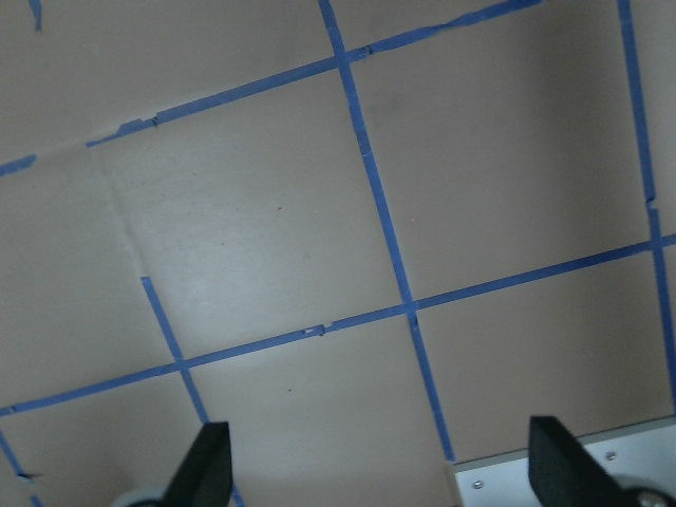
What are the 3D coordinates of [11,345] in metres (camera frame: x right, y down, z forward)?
(-0.349, 0.098, 0.518)

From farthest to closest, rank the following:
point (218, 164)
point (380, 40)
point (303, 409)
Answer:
point (303, 409) > point (218, 164) > point (380, 40)

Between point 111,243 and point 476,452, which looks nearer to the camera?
point 111,243

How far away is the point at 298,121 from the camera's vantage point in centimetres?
44.1

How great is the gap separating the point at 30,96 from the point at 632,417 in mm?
665

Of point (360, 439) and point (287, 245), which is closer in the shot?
point (287, 245)

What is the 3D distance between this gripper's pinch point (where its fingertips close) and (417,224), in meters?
0.318

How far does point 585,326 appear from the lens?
48.0cm

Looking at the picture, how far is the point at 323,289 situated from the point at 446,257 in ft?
0.402

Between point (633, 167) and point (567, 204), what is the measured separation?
0.208 feet

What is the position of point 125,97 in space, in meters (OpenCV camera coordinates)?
(-0.194, -0.140, 0.442)

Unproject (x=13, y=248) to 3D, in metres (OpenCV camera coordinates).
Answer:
(-0.326, -0.005, 0.488)

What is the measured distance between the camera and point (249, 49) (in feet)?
1.397

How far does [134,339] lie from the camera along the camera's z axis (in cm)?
50.9

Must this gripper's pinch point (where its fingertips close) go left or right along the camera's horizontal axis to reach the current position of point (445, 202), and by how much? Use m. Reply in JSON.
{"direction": "right", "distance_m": 0.085}

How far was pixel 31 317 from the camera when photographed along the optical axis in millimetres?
508

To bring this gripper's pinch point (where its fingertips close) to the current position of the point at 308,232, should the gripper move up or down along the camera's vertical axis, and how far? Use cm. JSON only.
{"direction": "up", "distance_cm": 7.7}

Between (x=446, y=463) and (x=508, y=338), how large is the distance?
158 mm

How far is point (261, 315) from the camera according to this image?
0.494 m

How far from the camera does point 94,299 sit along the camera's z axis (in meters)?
0.498

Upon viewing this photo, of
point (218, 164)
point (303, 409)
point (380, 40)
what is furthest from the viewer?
point (303, 409)

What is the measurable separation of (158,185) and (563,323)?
411 millimetres

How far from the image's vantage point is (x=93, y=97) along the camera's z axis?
444 millimetres

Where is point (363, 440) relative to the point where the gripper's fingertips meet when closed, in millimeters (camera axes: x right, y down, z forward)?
(14, 144, 368)

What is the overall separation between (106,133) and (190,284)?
161 millimetres

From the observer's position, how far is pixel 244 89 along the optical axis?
43.5 centimetres

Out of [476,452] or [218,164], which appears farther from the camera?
[476,452]
